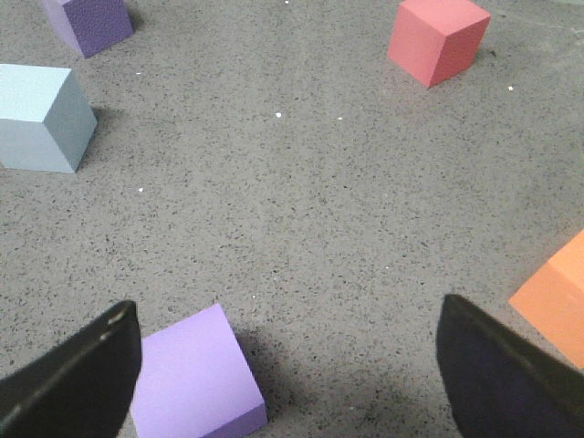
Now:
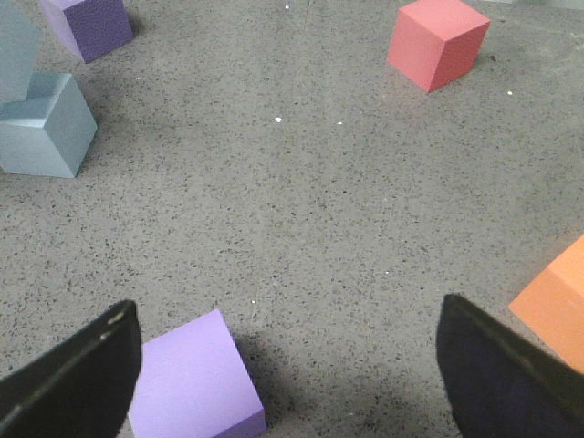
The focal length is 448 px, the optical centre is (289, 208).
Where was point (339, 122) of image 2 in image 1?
[340, 117]
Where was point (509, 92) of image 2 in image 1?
[510, 87]
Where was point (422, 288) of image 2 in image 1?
[422, 283]
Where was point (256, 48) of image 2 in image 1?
[256, 43]
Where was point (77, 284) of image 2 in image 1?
[77, 279]
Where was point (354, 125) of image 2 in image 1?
[354, 120]
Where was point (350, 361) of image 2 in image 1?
[351, 356]
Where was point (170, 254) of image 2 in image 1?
[170, 249]
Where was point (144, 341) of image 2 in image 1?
[145, 336]
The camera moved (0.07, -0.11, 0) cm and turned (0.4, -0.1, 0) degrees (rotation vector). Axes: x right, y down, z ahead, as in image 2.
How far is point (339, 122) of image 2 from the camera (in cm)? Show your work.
Match in image 1: (340, 117)
Lens distortion: small
Without the rotation = (340, 117) rotated by (-0.4, 0.1, 0) degrees = (341, 120)
Shift in x = 341 - 339 = 2 px, too small to triangulate
Depth ≈ 42.6 cm
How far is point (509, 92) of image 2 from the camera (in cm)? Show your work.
Match in image 1: (510, 87)
Lens distortion: small
Without the rotation = (510, 87) rotated by (-0.4, 0.1, 0) degrees = (511, 90)
Shift in x = 511 - 509 = 2 px, too small to triangulate
Depth ≈ 45.6 cm
